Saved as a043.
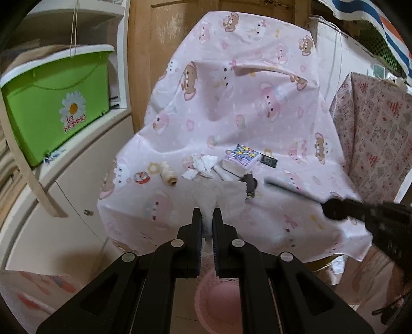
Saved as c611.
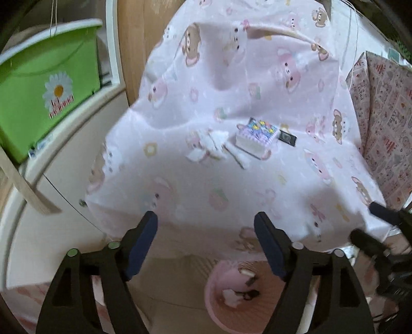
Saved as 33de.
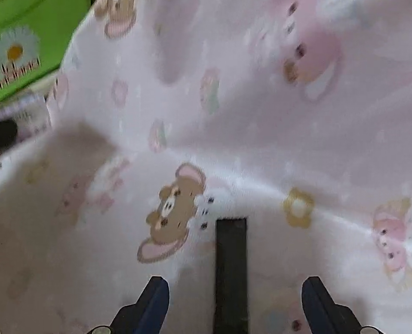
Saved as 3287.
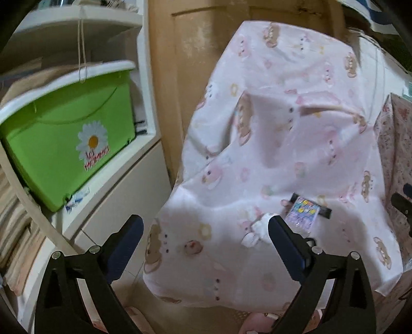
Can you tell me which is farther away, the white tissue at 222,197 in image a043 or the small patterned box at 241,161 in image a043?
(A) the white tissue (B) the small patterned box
B
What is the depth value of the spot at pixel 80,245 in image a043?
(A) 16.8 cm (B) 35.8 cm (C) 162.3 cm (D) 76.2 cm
B
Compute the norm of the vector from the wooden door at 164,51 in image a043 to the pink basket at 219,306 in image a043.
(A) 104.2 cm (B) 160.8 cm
A
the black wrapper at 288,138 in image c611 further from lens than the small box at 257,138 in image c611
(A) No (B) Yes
B
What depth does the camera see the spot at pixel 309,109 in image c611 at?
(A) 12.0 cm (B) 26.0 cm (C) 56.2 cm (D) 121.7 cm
B
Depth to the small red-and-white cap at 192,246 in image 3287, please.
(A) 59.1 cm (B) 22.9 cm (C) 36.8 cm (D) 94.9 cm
B
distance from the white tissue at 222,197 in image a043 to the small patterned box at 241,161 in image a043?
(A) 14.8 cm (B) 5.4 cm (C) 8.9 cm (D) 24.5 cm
A
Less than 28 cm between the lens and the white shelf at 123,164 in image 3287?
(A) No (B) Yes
A
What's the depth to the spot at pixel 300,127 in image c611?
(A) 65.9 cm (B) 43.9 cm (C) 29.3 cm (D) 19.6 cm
C
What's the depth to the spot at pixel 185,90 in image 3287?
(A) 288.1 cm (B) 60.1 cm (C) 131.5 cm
B
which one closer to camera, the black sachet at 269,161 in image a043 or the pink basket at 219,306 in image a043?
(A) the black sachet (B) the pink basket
A
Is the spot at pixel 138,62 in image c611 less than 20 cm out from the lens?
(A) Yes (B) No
B
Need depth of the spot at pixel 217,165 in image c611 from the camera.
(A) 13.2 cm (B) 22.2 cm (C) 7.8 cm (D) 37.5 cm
B
